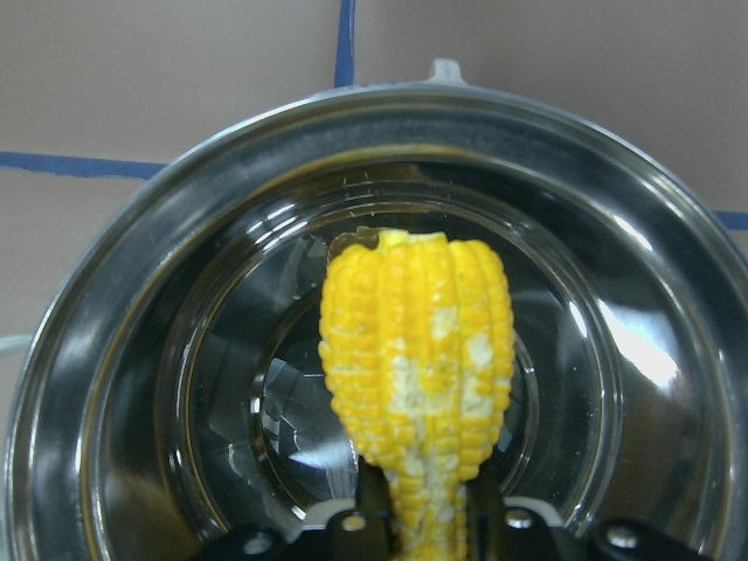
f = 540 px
the corn separation from fingertips: 5.4 cm
